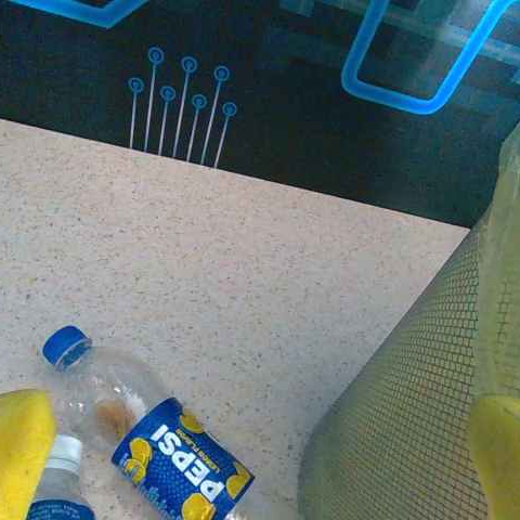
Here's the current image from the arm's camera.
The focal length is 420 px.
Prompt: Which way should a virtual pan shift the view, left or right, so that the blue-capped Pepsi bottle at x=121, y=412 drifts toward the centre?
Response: left

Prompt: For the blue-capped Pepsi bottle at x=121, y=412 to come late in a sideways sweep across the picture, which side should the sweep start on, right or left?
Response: right

